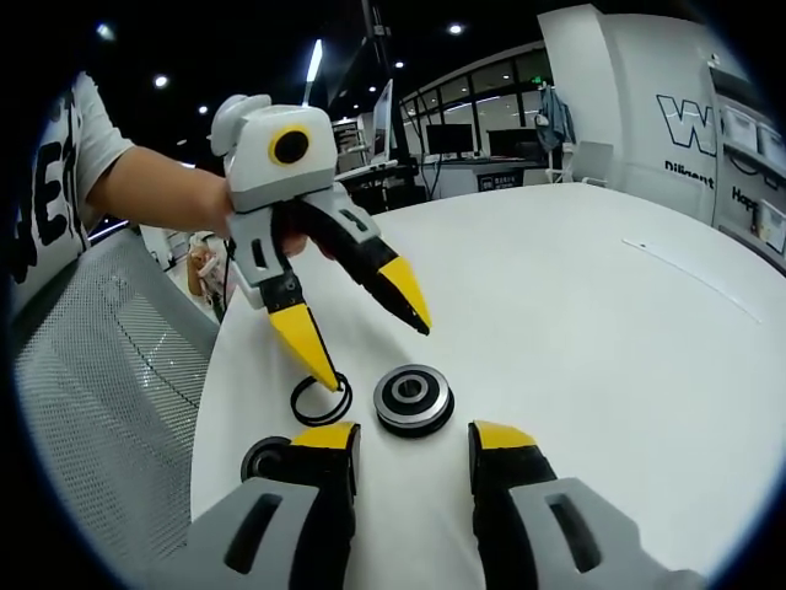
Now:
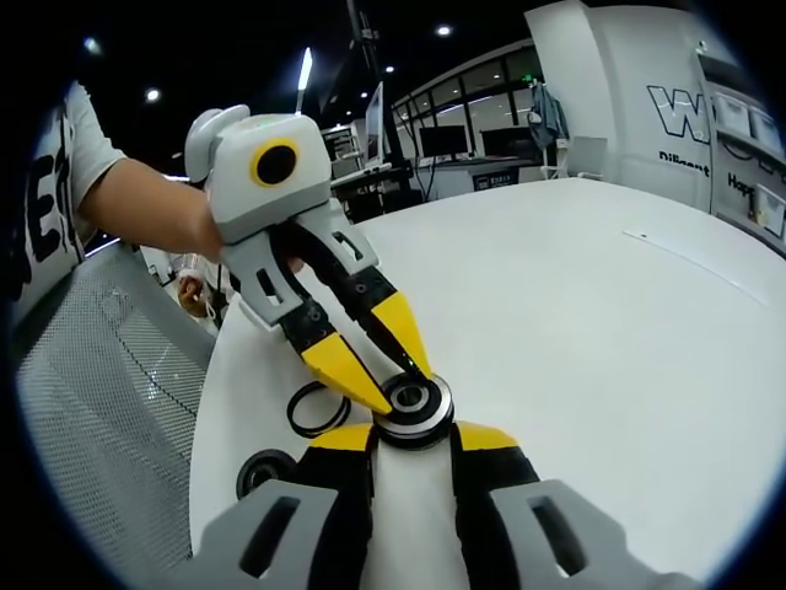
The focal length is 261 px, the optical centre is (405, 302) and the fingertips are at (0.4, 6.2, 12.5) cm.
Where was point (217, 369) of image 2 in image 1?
[222, 354]
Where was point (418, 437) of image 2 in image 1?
[416, 427]
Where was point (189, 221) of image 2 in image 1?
[202, 200]
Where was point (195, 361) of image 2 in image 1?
[195, 347]
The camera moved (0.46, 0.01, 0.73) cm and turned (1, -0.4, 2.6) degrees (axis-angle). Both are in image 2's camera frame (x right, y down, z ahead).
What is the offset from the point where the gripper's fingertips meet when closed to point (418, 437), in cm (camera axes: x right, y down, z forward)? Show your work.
In image 1: (416, 427)
Lens distortion: small
With the camera's turn undone = (416, 427) rotated by (-1, 0.4, -2.6) degrees = (424, 432)
Disparity in x = 424 - 418 = 6 px, too small to triangulate
Estimated depth ≈ 11.1 cm
Right of the camera ≈ 0.6 cm
Down from the camera ≈ 6.4 cm
From the fingertips = (right, down, depth) - fingertips = (0.6, 6.4, 11.1) - (0.4, 6.2, 12.5) = (0.2, 0.2, -1.4) cm
Between the fingers? yes
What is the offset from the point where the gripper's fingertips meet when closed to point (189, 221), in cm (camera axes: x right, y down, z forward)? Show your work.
In image 1: (202, 200)
Lens distortion: too large to triangulate
Estimated depth ≈ 13.9 cm
Right of the camera ≈ -16.3 cm
Down from the camera ≈ -6.1 cm
From the fingertips = (right, down, depth) - fingertips = (-16.3, -6.1, 13.9) - (0.4, 6.2, 12.5) = (-16.7, -12.3, 1.4) cm
Between the fingers? no
